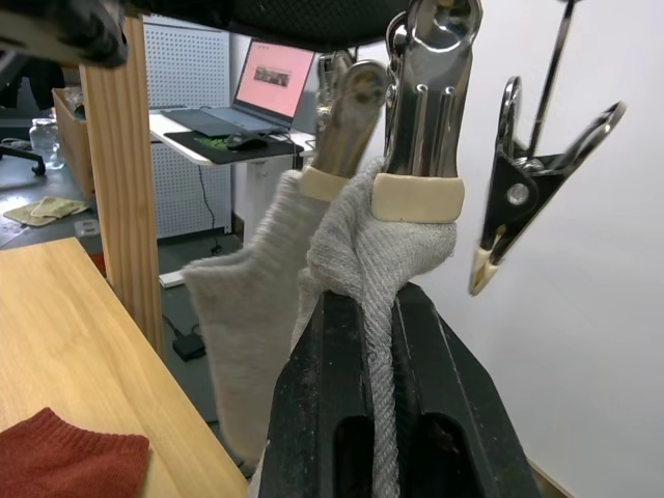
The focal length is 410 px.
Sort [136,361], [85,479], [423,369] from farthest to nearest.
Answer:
[136,361] > [85,479] > [423,369]

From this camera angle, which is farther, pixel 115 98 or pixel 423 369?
pixel 115 98

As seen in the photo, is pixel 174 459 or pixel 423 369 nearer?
pixel 423 369

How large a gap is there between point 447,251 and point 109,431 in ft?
0.82

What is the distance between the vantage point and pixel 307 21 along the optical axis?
10.4cm

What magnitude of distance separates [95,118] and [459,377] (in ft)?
1.13

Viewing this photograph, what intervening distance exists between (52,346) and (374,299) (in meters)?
0.32

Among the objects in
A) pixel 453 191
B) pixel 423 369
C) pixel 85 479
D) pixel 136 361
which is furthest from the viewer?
pixel 136 361

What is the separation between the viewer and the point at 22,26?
79 mm

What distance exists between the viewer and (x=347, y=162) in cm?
12.7

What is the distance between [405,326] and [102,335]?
32.1 centimetres

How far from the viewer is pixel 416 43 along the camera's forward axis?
0.275ft

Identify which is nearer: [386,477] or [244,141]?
[386,477]

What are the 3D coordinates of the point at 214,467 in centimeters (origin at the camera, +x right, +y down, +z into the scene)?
(-6.9, 12.9, 23.7)

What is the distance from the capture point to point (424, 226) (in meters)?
0.09

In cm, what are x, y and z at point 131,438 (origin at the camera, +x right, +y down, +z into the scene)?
(-11.8, 11.2, 23.5)

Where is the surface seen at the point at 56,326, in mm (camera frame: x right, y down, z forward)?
(-218, 62, 316)

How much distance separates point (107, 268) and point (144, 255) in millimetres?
35

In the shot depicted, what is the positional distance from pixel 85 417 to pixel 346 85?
0.26 metres

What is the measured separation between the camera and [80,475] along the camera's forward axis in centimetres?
21.2

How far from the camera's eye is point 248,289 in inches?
5.28

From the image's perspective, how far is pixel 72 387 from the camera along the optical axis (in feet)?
0.89

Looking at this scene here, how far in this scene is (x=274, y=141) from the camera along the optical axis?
1.07 m
